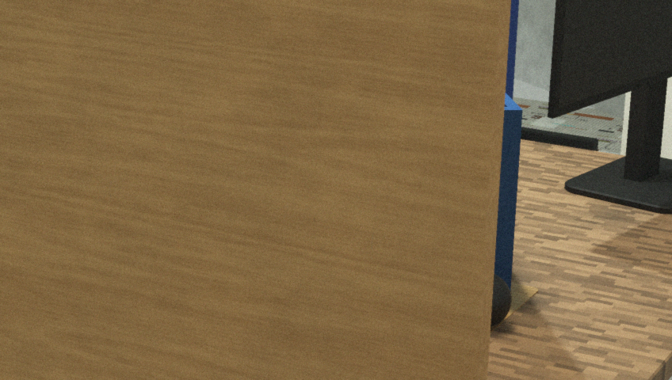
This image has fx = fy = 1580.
The picture puts the spot at (x=280, y=341) at a depth of 112 cm.
The distance of the spot at (x=314, y=357) from the spot at (x=108, y=290) is about 18 cm.
In this photo, of the spot at (x=508, y=256) and the spot at (x=449, y=186), the more distant one is the spot at (x=508, y=256).
Relative to the camera, the spot at (x=314, y=357) sits at a depth of 111 cm.
Looking through the camera, the spot at (x=600, y=7) is about 191 cm away.
In camera coordinates, the spot at (x=250, y=69) has a depth of 107 cm.
The camera is separated from the spot at (x=108, y=290) by 118 cm.
The 3D distance between the spot at (x=449, y=186) and the spot at (x=600, y=7) comes to 95 cm.
